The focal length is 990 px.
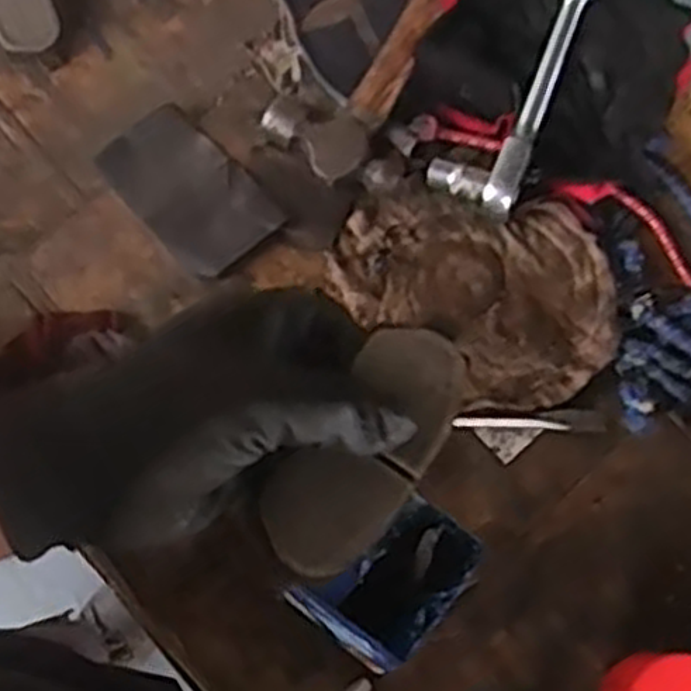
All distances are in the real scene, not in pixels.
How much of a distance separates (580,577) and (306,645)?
0.17 metres

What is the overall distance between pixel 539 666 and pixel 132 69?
0.46m

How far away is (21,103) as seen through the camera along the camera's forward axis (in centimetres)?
64.9

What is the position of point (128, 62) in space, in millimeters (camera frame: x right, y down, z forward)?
(-145, -189, 667)

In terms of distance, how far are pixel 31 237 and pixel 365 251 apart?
0.692ft

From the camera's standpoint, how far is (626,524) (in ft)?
1.95

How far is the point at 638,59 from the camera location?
2.090 feet

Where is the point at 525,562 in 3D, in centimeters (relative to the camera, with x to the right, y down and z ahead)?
(10.6, 12.8, 58.3)

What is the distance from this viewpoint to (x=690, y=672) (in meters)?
0.52

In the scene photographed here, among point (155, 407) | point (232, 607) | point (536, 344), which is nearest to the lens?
point (155, 407)

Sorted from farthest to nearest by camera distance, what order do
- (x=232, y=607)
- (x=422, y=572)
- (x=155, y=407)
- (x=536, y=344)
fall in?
(x=536, y=344) → (x=232, y=607) → (x=422, y=572) → (x=155, y=407)

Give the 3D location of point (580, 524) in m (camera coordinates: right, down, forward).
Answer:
(0.139, 0.106, 0.592)

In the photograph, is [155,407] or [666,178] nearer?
[155,407]

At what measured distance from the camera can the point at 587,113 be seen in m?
0.64

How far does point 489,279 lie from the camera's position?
628mm

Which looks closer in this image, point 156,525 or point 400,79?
point 156,525

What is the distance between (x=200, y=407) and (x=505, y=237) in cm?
36.2

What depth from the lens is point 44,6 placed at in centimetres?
64.8

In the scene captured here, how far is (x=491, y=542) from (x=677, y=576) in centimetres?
11.0

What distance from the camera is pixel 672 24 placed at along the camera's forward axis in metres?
0.64

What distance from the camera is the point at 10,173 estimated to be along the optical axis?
24.93 inches

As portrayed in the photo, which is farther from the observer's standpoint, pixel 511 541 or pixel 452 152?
pixel 452 152

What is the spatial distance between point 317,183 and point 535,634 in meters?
0.30
